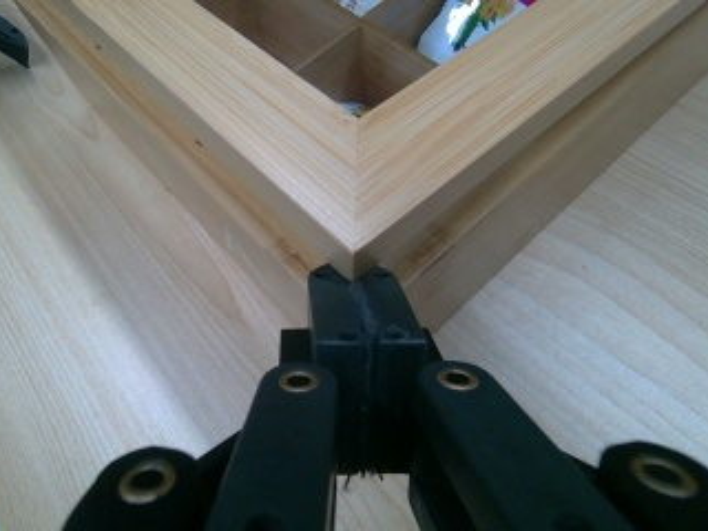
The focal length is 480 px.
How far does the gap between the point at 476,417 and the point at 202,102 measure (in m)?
0.096

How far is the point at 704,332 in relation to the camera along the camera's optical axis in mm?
188

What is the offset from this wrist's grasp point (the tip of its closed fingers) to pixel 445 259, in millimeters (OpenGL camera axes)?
(26, 8, -15)

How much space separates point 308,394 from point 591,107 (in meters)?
0.130

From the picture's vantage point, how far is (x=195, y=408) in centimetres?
18.6

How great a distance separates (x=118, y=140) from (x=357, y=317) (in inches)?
8.84

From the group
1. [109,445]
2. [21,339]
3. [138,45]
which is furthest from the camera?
[21,339]

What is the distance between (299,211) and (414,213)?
2.2 centimetres

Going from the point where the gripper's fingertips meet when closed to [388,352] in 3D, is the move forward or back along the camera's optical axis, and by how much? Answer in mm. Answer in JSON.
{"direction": "back", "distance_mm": 36}

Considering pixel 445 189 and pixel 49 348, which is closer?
pixel 445 189

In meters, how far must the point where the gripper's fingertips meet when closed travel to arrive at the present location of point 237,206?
0.045

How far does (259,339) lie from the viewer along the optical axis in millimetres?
196

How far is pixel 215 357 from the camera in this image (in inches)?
7.66

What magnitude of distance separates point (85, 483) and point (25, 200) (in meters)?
0.151

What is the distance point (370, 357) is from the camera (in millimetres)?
78

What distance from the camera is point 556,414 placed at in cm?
17.8

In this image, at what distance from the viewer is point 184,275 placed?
21.2cm

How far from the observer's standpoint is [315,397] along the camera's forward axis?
65 mm

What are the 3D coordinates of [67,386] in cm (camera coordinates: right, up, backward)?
(-12.2, -5.1, -19.2)

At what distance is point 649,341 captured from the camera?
0.616 feet

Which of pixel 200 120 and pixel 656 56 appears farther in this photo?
pixel 656 56

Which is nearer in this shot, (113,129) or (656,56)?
(656,56)

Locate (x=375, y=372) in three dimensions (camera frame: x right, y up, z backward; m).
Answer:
(0.003, -0.017, -0.078)

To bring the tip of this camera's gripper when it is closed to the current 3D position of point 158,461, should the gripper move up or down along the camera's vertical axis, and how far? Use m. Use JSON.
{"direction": "down", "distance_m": 0.017}

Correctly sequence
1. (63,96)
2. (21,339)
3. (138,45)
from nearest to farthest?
(138,45) < (21,339) < (63,96)

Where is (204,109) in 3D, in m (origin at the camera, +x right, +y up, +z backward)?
(-0.036, 0.038, -0.114)

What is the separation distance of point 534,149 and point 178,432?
0.160 metres
